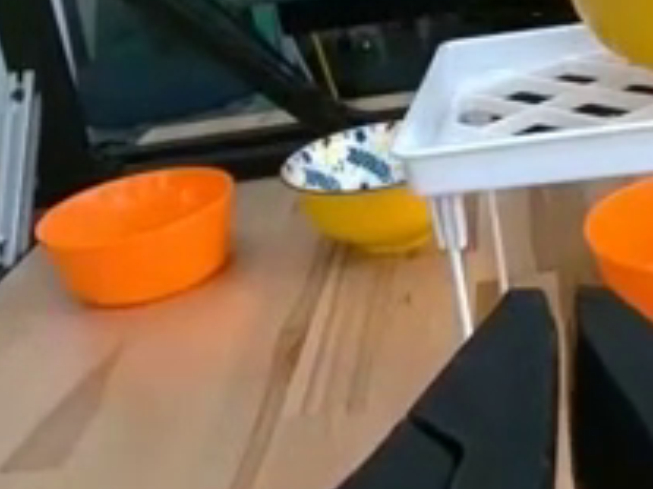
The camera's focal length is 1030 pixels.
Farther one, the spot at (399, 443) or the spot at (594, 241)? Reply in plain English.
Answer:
The spot at (594, 241), I'd say.
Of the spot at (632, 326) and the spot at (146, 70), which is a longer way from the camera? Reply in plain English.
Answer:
the spot at (146, 70)
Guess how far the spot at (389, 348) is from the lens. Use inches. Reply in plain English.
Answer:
The spot at (389, 348) sits about 20.0 in away.
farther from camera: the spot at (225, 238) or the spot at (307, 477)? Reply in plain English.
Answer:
The more distant is the spot at (225, 238).
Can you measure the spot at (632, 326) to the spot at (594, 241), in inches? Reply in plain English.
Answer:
Roughly 15.5 in.
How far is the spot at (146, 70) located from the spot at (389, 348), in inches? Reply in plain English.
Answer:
~18.5 in
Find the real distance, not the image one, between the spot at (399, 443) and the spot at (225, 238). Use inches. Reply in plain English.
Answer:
Roughly 22.6 in.
